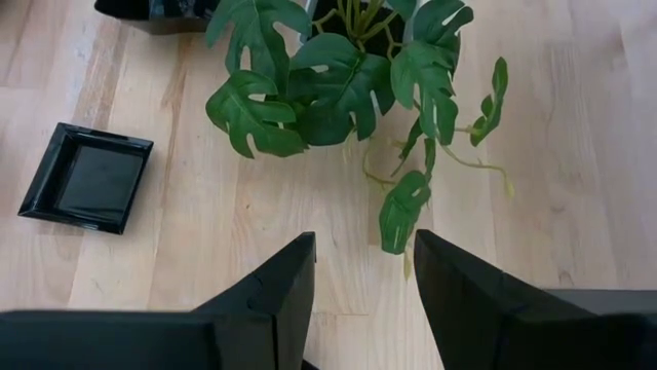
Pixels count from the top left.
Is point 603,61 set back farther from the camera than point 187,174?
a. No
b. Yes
b.
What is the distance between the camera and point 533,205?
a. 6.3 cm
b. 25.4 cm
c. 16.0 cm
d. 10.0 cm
b.
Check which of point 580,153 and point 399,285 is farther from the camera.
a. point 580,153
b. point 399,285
a.
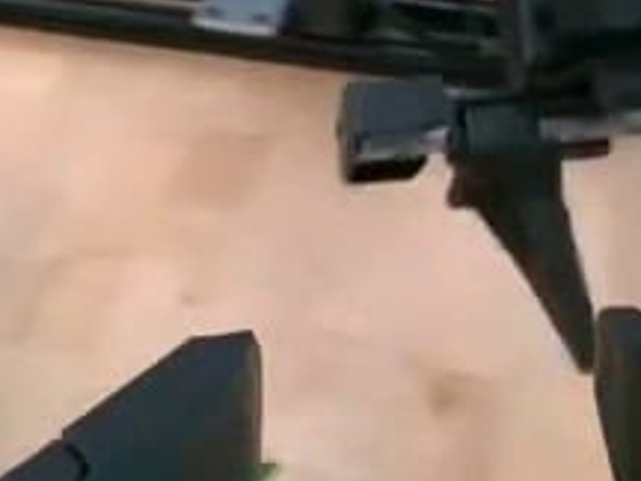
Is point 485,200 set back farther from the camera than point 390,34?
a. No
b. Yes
a.
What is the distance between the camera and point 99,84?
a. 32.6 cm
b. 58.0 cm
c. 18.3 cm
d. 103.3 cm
b.
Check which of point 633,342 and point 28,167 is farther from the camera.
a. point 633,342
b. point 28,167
b.
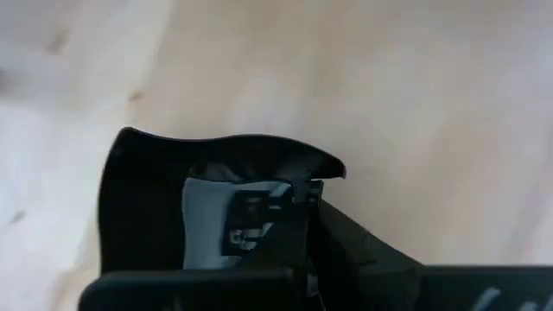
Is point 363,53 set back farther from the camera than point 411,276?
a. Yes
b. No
a.
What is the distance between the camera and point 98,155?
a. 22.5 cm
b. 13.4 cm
b.
